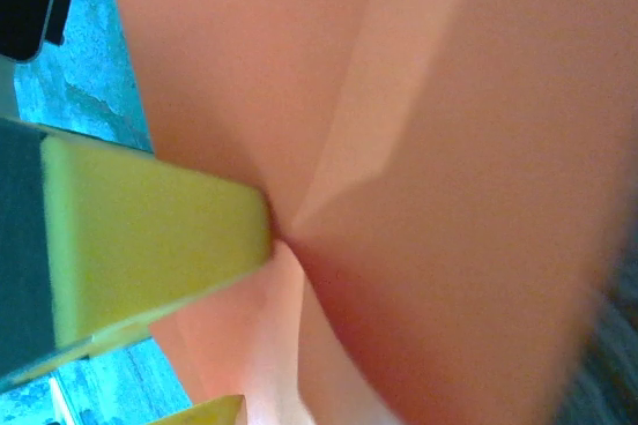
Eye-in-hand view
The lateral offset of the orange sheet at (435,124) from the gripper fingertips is 2 cm right.
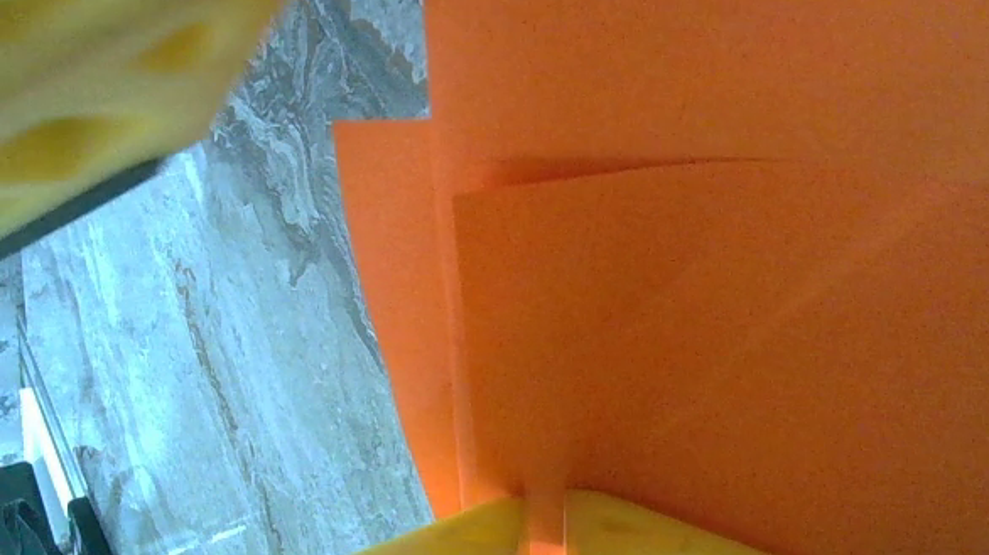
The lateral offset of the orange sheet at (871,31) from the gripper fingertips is 3 cm right.
